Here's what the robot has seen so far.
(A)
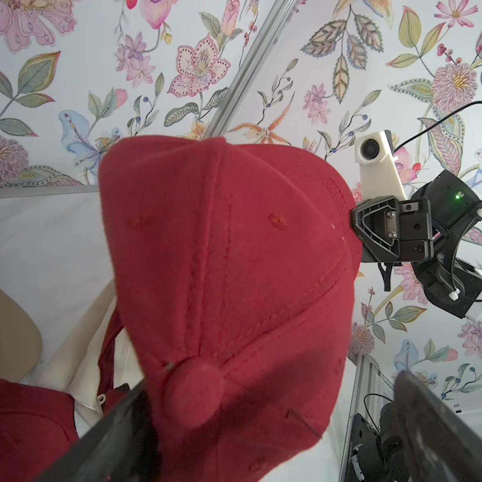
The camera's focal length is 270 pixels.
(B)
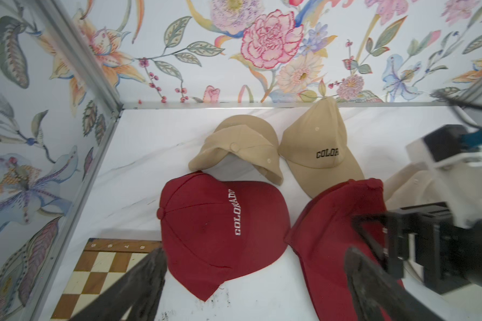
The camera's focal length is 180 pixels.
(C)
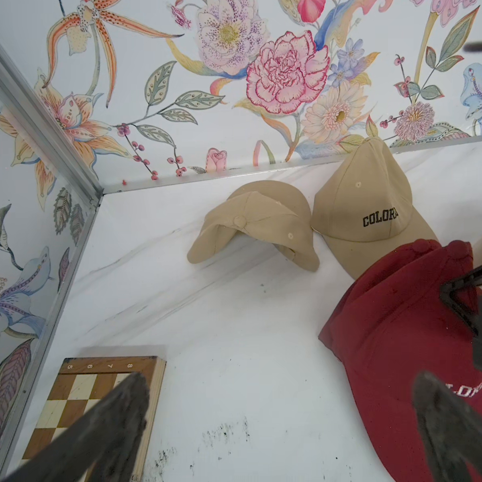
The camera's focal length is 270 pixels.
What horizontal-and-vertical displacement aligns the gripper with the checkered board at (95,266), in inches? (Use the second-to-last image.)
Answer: Left 9.6 inches, down 6.9 inches
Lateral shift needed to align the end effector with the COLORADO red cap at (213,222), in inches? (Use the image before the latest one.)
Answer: Left 2.5 inches
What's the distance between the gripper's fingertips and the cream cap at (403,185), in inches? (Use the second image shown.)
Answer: 15.5 inches
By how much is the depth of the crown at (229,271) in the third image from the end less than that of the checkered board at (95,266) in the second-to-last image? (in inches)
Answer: 7.8 inches
